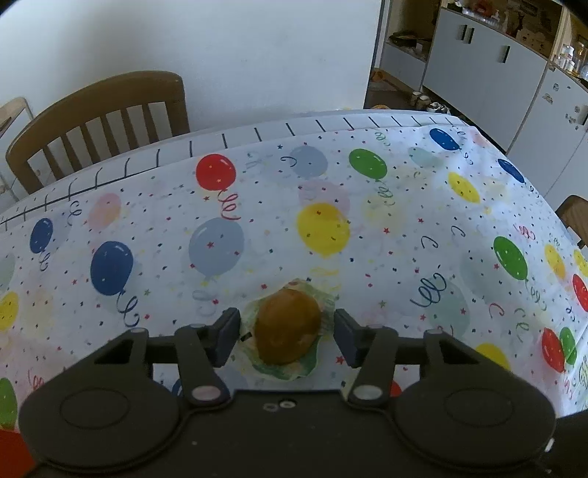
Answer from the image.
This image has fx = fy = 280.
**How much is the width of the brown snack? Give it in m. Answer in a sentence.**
I'd say 0.035 m.

